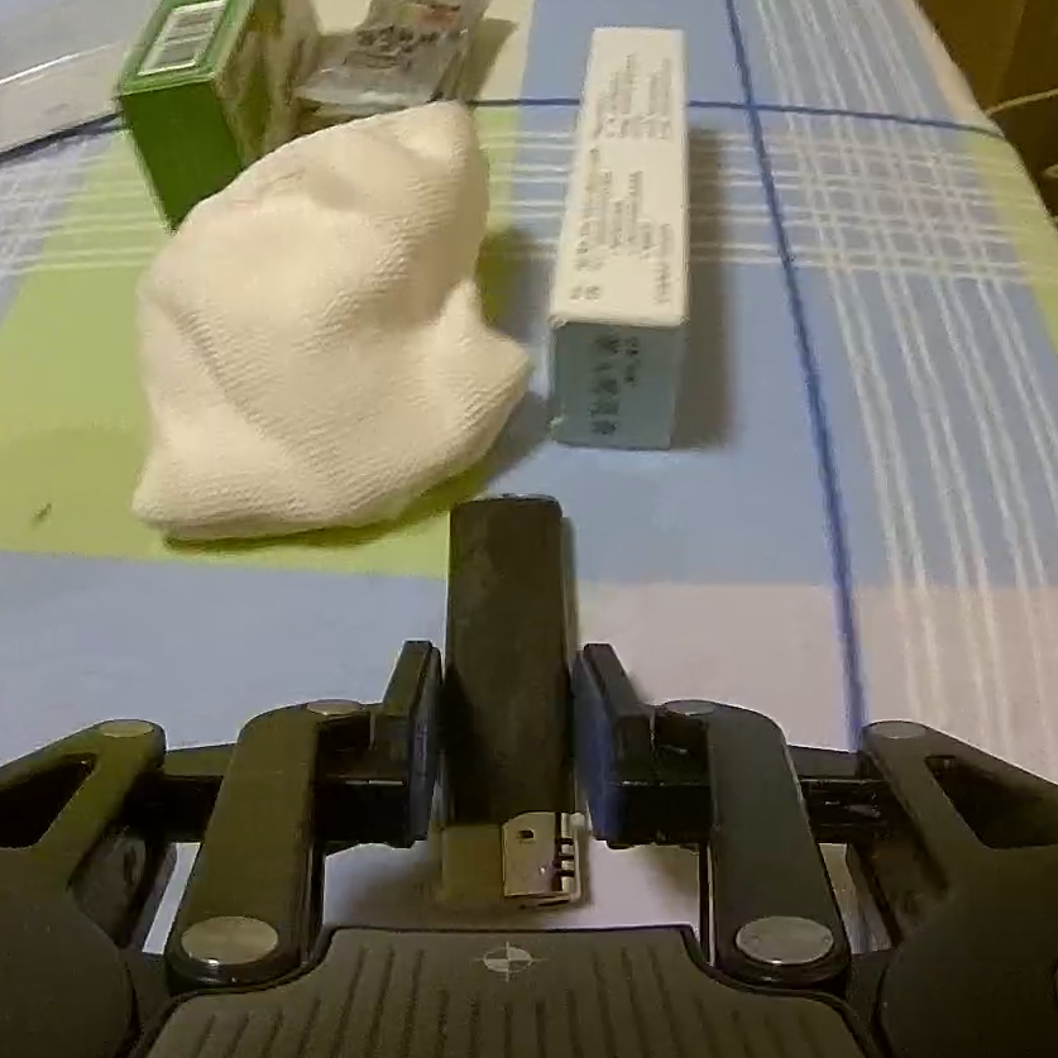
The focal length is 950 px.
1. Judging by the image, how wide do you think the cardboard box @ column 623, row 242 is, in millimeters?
27
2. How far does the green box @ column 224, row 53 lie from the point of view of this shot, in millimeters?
232
